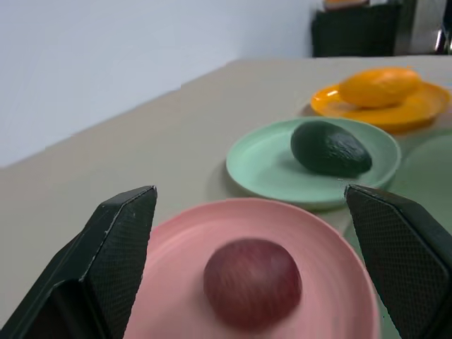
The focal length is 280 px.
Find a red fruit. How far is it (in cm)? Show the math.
Position in the image: (252, 283)
Edges: (211, 304), (294, 261)
Size in the image = sqrt((294 - 211)^2 + (304 - 261)^2) = 93 px
Real size ≈ 6.0 cm
Depth = focal length * real size / size in the image = 280 * 6.0 / 93 = 18.1 cm
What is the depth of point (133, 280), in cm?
7.8
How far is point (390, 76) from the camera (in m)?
0.39
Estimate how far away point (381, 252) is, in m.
0.08
